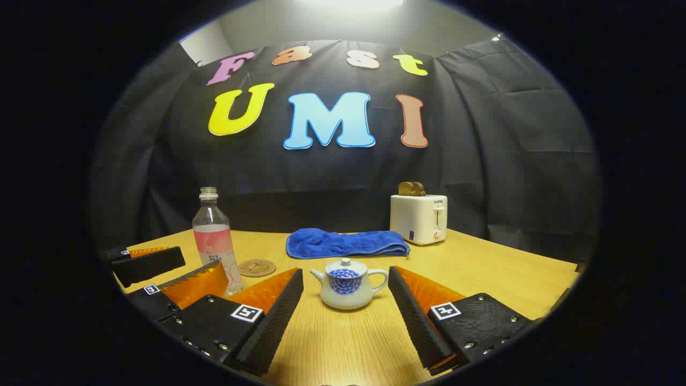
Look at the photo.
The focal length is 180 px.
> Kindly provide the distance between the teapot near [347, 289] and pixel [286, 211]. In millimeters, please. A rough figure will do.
521 millimetres
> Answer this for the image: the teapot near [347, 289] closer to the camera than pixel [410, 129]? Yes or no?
Yes
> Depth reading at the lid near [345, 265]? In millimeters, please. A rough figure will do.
226 millimetres
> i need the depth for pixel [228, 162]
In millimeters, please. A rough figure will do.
597 millimetres
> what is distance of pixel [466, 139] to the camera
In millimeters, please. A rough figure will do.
653 millimetres
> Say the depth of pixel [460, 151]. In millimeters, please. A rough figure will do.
689 millimetres
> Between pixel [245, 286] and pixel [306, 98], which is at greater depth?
Pixel [306, 98]
